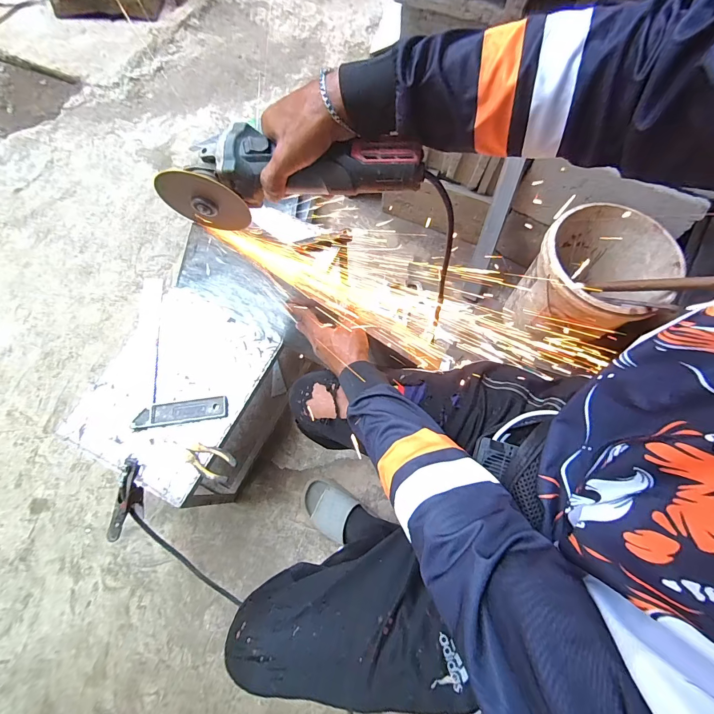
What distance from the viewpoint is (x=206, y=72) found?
1501 mm

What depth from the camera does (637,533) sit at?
20.4cm

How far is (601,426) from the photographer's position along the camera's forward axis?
0.278 meters

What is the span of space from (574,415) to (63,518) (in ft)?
3.899

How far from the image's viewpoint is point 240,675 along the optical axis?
0.396 meters

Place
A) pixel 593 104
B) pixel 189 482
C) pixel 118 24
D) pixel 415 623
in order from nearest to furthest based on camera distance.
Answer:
1. pixel 593 104
2. pixel 415 623
3. pixel 189 482
4. pixel 118 24

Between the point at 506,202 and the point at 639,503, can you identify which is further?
the point at 506,202

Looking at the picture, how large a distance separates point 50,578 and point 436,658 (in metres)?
1.004

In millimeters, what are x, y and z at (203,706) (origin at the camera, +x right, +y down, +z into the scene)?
(-332, 756, 750)

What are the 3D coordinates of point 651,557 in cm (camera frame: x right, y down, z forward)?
(15.9, 10.9, 18.8)

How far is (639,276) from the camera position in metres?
0.880

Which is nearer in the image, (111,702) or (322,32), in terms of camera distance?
(111,702)

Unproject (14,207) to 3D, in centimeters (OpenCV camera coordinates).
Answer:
(-122.2, -53.4, 123.7)

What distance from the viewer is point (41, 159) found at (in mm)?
1320

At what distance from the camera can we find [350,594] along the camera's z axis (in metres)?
0.420

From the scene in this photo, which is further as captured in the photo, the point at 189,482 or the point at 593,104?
the point at 189,482

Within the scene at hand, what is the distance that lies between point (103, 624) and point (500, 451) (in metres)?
1.019

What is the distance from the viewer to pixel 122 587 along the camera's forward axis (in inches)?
33.18

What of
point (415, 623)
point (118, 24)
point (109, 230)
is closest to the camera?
point (415, 623)

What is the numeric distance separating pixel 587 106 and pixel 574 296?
22.74 inches

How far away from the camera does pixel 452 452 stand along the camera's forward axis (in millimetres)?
347

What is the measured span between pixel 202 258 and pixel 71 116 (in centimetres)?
152.2

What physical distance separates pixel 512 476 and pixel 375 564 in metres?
0.235
